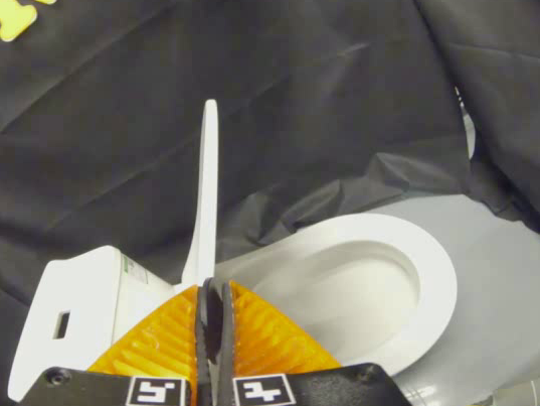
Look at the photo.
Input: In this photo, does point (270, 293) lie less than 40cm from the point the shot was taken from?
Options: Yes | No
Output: No
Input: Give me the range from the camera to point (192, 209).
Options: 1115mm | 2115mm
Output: 1115mm
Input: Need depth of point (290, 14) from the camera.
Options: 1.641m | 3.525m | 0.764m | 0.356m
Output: 0.764m
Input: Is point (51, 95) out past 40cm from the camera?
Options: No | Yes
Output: Yes
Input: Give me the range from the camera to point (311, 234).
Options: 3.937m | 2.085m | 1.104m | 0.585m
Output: 0.585m
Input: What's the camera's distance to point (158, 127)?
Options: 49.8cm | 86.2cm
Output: 86.2cm
